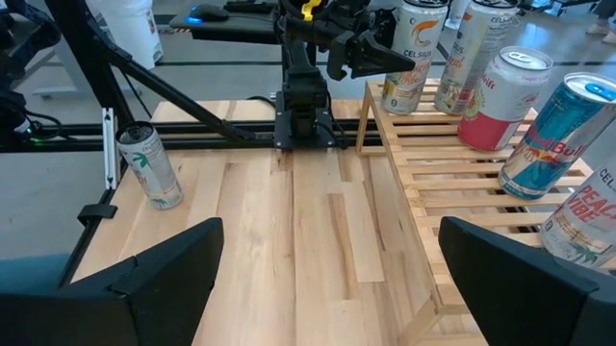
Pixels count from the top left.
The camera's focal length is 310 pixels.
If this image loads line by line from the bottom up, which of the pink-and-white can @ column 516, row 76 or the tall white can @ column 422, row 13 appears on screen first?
the pink-and-white can
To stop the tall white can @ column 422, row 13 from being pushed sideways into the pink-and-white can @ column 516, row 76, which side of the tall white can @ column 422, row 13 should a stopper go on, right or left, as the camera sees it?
right
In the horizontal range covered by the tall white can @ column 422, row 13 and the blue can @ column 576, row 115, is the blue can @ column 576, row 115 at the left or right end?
right
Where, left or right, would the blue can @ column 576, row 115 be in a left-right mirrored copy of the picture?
left
